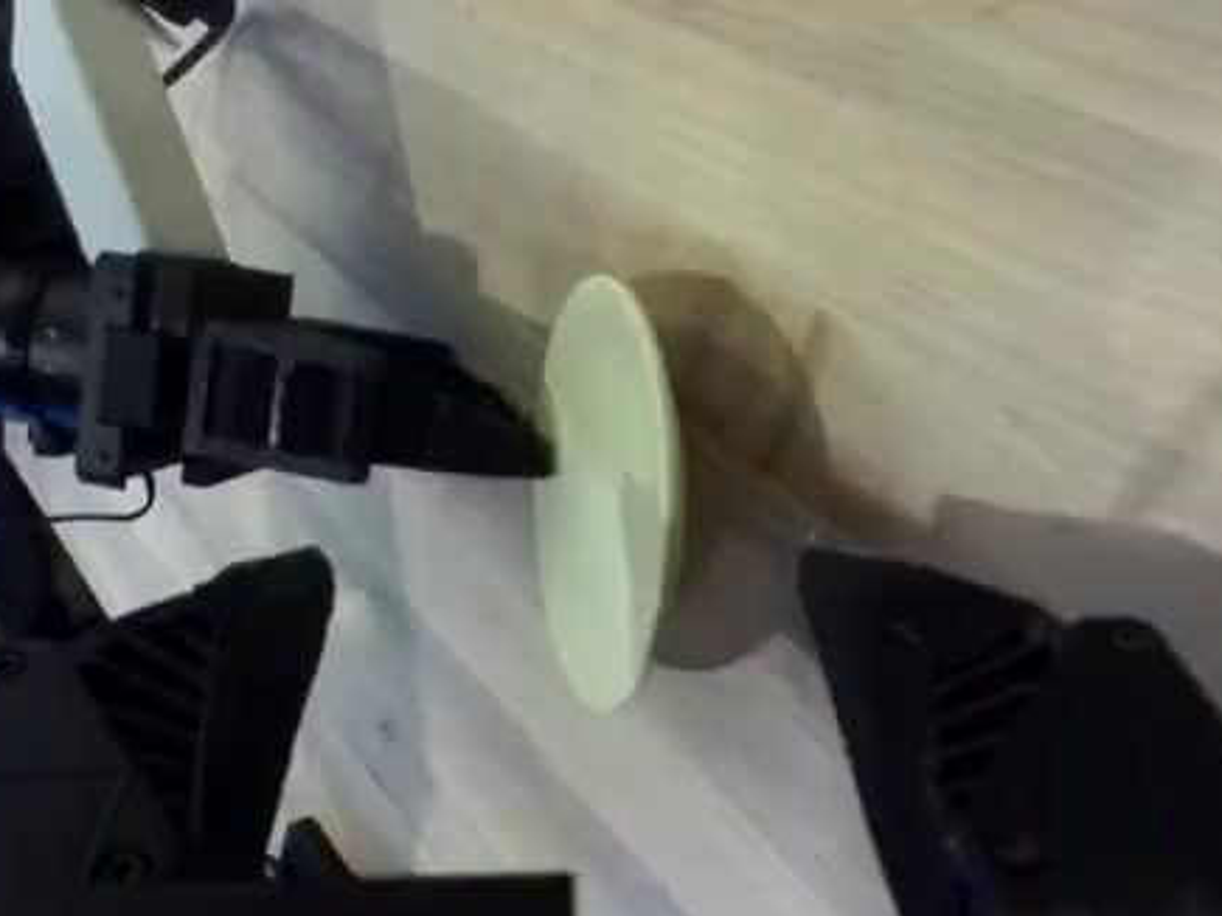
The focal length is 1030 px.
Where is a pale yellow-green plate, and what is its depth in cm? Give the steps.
Position in the image: (611, 501)
Opposite edges: (609, 279), (609, 709)
Apparent size = 709 - 279 = 430 px
True size ≈ 10.9 cm
Distance = focal length × true size / apparent size = 1030 × 10.9 / 430 = 26.1 cm
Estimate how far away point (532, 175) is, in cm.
31.6
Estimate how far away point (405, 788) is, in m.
0.424
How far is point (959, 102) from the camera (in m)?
0.218
